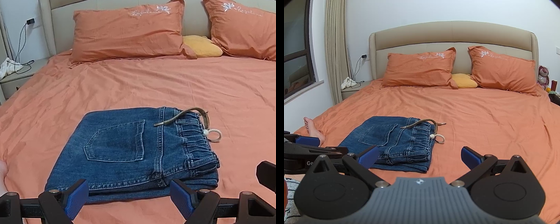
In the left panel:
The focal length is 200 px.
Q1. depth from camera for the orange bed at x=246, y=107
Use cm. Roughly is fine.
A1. Approx. 53 cm.

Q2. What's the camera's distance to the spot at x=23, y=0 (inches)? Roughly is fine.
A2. Approx. 49 in.

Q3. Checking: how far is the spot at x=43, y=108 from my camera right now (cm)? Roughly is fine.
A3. Approx. 62 cm.

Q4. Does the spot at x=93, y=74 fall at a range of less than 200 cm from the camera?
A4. Yes.

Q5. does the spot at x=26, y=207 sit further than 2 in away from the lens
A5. Yes.

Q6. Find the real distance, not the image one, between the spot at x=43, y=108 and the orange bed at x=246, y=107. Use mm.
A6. Approx. 657 mm.

